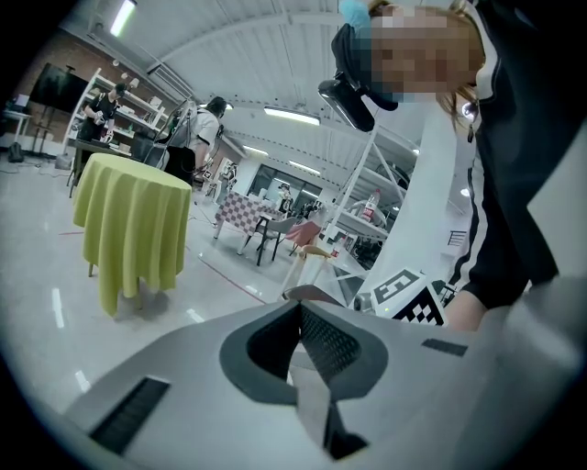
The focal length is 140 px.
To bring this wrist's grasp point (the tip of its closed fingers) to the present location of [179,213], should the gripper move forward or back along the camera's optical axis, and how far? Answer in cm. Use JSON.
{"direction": "forward", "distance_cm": 46.6}

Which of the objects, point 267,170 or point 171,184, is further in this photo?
point 267,170

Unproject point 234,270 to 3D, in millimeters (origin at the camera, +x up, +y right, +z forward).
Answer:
(-415, -682, 1412)

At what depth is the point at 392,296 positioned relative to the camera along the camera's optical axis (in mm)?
126

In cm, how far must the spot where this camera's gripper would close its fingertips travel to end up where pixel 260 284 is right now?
145.7

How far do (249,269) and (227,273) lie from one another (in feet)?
1.121

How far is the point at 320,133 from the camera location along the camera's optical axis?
9.631ft

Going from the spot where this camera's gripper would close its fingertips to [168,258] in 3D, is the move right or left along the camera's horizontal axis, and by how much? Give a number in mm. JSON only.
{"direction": "left", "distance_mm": 702}

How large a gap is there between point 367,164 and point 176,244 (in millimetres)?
2149

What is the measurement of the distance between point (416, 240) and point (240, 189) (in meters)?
5.330

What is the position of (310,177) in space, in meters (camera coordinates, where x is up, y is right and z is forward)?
(1.938, 0.493, 4.649)

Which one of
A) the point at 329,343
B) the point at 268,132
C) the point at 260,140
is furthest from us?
the point at 260,140

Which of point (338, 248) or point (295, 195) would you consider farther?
point (295, 195)

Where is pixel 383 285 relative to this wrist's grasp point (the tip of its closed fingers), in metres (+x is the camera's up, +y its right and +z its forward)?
(-0.019, 0.112, 0.054)

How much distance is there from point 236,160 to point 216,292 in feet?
17.736

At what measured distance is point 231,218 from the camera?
1834 millimetres

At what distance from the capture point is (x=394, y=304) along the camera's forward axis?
11.1 centimetres

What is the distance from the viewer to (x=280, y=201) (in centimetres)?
234.0

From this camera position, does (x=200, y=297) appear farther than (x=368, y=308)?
Yes

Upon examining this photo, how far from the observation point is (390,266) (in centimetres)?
86.1

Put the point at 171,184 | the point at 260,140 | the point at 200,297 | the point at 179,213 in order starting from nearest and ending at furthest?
the point at 171,184, the point at 179,213, the point at 200,297, the point at 260,140

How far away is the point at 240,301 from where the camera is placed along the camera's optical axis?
103.1cm

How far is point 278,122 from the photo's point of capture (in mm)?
3095

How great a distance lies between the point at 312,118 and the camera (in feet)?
6.775

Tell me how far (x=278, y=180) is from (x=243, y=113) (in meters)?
2.457

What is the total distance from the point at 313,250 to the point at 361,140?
2596mm

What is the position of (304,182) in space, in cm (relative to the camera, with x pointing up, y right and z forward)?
(179.0, 26.9, 472.1)
